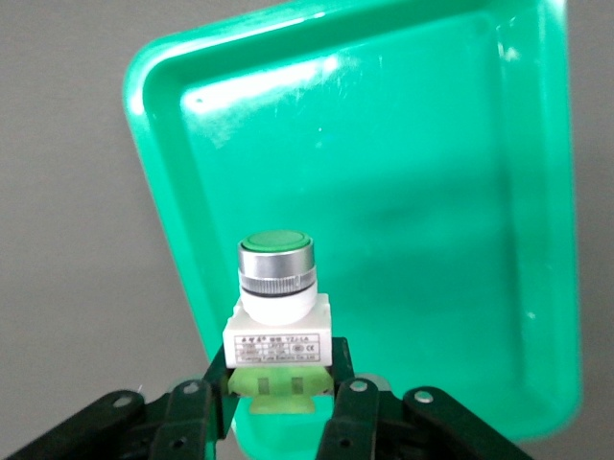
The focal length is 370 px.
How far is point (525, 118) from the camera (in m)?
0.23
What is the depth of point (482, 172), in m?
0.26
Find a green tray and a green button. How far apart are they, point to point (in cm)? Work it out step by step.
Green tray: at (395, 129), depth ~ 25.1 cm
Green button: at (278, 240), depth ~ 13.9 cm
Gap across the image ~ 10.1 cm
Depth gap = 25.1 - 13.9 = 11.2 cm
Straight-line distance = sqrt(gap across the image**2 + depth gap**2) = sqrt(10.1**2 + 11.2**2) = 15.1 cm
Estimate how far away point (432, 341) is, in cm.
29.2
